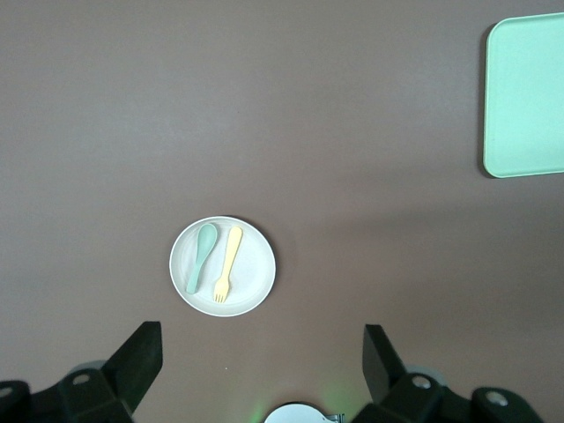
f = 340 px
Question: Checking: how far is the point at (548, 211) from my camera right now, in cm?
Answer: 63.8 cm

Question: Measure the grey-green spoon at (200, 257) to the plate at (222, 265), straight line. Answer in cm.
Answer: 4.5 cm

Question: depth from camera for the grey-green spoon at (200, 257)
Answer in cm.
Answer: 64.7 cm

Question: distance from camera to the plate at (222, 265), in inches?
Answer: 25.9 in

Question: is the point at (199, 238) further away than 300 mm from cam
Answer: yes

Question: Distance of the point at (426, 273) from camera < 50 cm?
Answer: no

